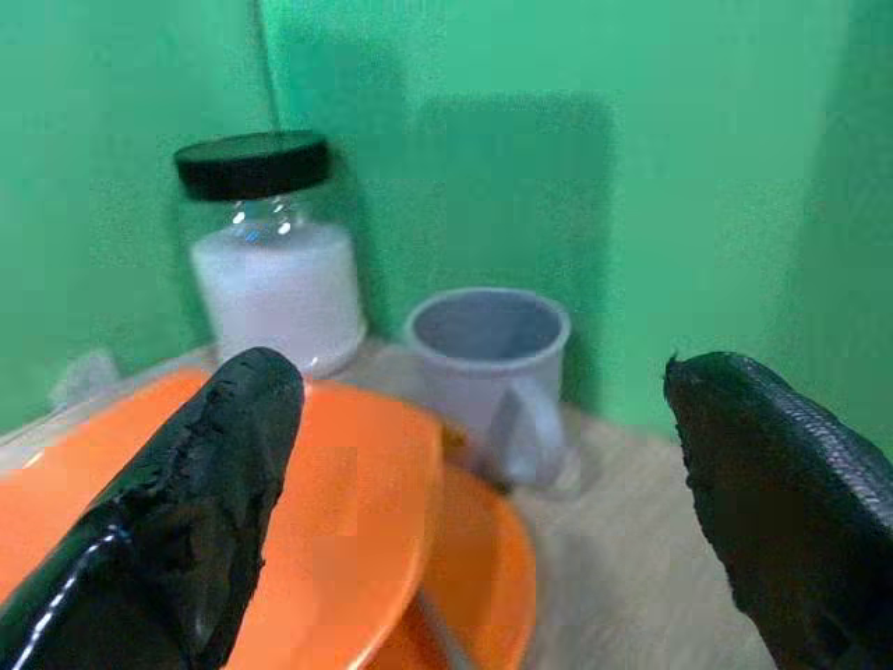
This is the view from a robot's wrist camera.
If y grows downward from the top of the photo, does the handle have a bigger y than the mug?
Answer:
yes
Reading the picture as a north-up map, is the handle further north than the mug?
Answer:
no
